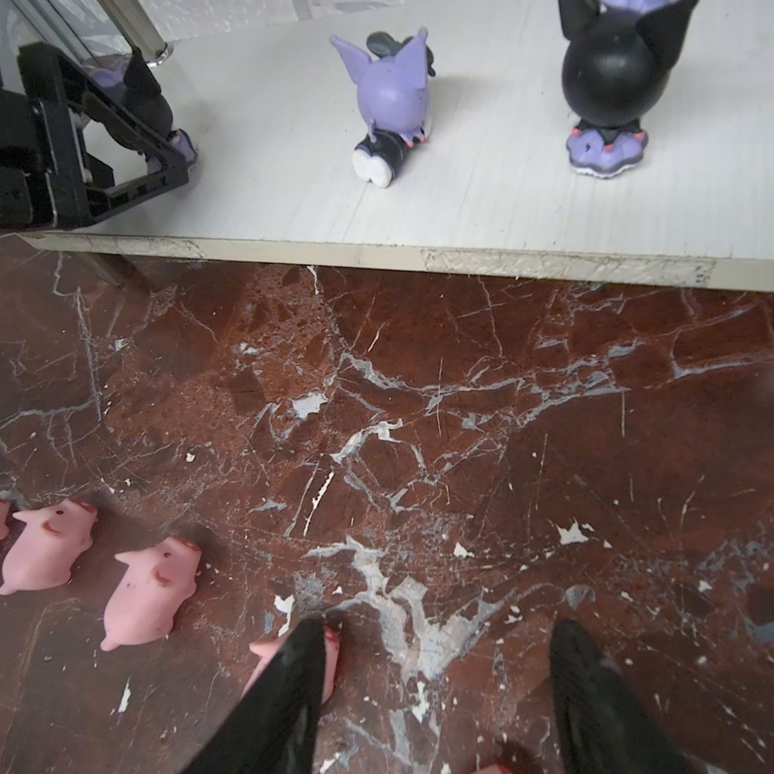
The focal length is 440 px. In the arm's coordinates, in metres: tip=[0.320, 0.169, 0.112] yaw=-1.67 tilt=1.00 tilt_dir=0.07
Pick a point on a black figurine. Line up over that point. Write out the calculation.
Black figurine: at (625, 36)
Spot straight below the gripper: (496, 647)
Gap right in the image ≈ 0.068 m
Gap up in the image ≈ 0.165 m
Image right, in the arm's axes = (cos(yaw), sin(yaw)) = (cos(-1.67), sin(-1.67)) = (-0.099, -0.995)
Image up, in the arm's axes = (-sin(yaw), cos(yaw)) = (0.995, -0.099)
Move = gap right · image right + gap up · image up = 0.068 · (-0.099, -0.995) + 0.165 · (0.995, -0.099) = (0.157, -0.084) m
New position = tip + move = (0.320, 0.169) + (0.157, -0.084) = (0.477, 0.085) m
Length of the move = √(0.157² + (-0.084)²) = 0.178 m
Lined up to begin with (within 0.02 m)? 0.178 ≥ 0.02, so no
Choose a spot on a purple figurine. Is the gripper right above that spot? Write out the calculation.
Purple figurine: at (393, 95)
Spot straight below the gripper: (496, 647)
Gap right in the image ≈ -0.021 m
Gap up in the image ≈ 0.205 m
Image right, in the arm's axes = (cos(yaw), sin(yaw)) = (cos(-1.67), sin(-1.67)) = (-0.099, -0.995)
Image up, in the arm's axes = (-sin(yaw), cos(yaw)) = (0.995, -0.099)
Move = gap right · image right + gap up · image up = -0.021 · (-0.099, -0.995) + 0.205 · (0.995, -0.099) = (0.206, 0.001) m
New position = tip + move = (0.320, 0.169) + (0.206, 0.001) = (0.526, 0.170) m
Length of the move = √(0.206² + 0.001²) = 0.206 m
Lined up (within 0.02 m)? 0.206 ≥ 0.02, so no
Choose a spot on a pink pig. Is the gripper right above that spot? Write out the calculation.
Pink pig: at (157, 584)
Spot straight below the gripper: (496, 647)
Gap right in the image ≈ -0.152 m
Gap up in the image ≈ 0.022 m
Image right, in the arm's axes = (cos(yaw), sin(yaw)) = (cos(-1.67), sin(-1.67)) = (-0.099, -0.995)
Image up, in the arm's axes = (-sin(yaw), cos(yaw)) = (0.995, -0.099)
Move = gap right · image right + gap up · image up = -0.152 · (-0.099, -0.995) + 0.022 · (0.995, -0.099) = (0.037, 0.149) m
New position = tip + move = (0.320, 0.169) + (0.037, 0.149) = (0.357, 0.318) m
Length of the move = √(0.037² + 0.149²) = 0.154 m
Lined up (within 0.02 m)? 0.154 ≥ 0.02, so no
